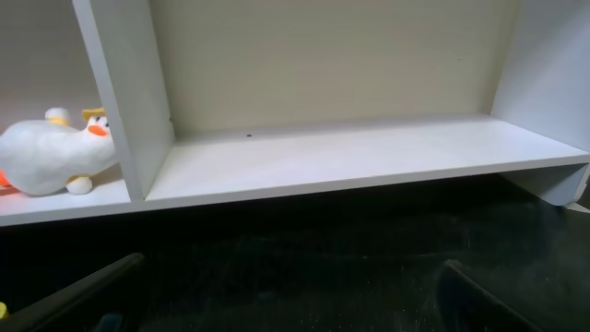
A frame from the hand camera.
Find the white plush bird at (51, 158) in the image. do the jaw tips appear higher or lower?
In the image, the jaw tips appear lower than the white plush bird at (51, 158).

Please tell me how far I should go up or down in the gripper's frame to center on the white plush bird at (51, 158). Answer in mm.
Go 52 mm down.

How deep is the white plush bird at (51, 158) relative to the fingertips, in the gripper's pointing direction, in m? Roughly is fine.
Roughly 0.18 m.

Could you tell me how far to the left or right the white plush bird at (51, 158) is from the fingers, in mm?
234 mm left or so.

